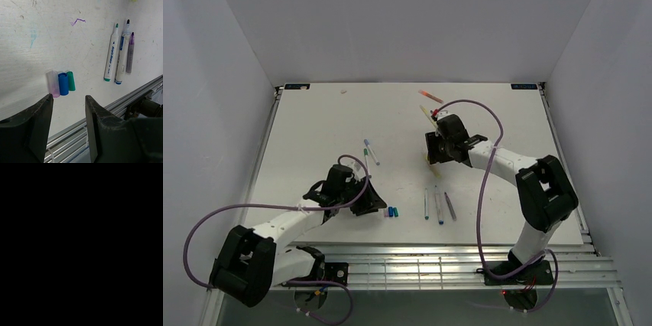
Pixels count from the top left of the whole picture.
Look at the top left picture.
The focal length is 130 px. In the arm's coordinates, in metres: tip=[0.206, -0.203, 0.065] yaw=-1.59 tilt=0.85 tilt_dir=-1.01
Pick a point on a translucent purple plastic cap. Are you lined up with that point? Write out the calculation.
Translucent purple plastic cap: pixel (53, 83)
Where the gripper would land, going straight down: (43, 82)
Offset right in the picture ≈ 0.013 m
Offset up in the picture ≈ -0.006 m
Picture right, in the arm's axes = (cos(yaw), sin(yaw)) = (cos(-1.59), sin(-1.59)) = (-0.019, -1.000)
Picture up, in the arm's axes = (-sin(yaw), cos(yaw)) = (1.000, -0.019)
Move = offset right · picture right + offset up · picture up = 0.013 · (-0.019, -1.000) + (-0.006) · (1.000, -0.019) = (-0.006, -0.013) m
Goal = tip + move = (0.206, -0.203) + (-0.006, -0.013) = (0.200, -0.216) m
Distance to move = √((-0.006)² + (-0.013)²) = 0.014 m
Lined up (within 0.02 m)? 0.014 < 0.02, so yes
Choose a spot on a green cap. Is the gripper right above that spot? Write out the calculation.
Green cap: pixel (71, 81)
Where the gripper would land, going straight down: (43, 82)
Offset right in the picture ≈ 0.040 m
Offset up in the picture ≈ -0.007 m
Picture right, in the arm's axes = (cos(yaw), sin(yaw)) = (cos(-1.59), sin(-1.59)) = (-0.019, -1.000)
Picture up, in the arm's axes = (-sin(yaw), cos(yaw)) = (1.000, -0.019)
Move = offset right · picture right + offset up · picture up = 0.040 · (-0.019, -1.000) + (-0.007) · (1.000, -0.019) = (-0.008, -0.040) m
Goal = tip + move = (0.206, -0.203) + (-0.008, -0.040) = (0.198, -0.243) m
Distance to move = √((-0.008)² + (-0.040)²) = 0.041 m
Lined up (within 0.02 m)? 0.041 ≥ 0.02, so no
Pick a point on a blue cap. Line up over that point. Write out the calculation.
Blue cap: pixel (63, 84)
Where the gripper would land, going straight down: (43, 82)
Offset right in the picture ≈ 0.023 m
Offset up in the picture ≈ -0.007 m
Picture right, in the arm's axes = (cos(yaw), sin(yaw)) = (cos(-1.59), sin(-1.59)) = (-0.019, -1.000)
Picture up, in the arm's axes = (-sin(yaw), cos(yaw)) = (1.000, -0.019)
Move = offset right · picture right + offset up · picture up = 0.023 · (-0.019, -1.000) + (-0.007) · (1.000, -0.019) = (-0.007, -0.023) m
Goal = tip + move = (0.206, -0.203) + (-0.007, -0.023) = (0.199, -0.226) m
Distance to move = √((-0.007)² + (-0.023)²) = 0.024 m
Lined up before the move (within 0.02 m)? 0.024 ≥ 0.02, so no
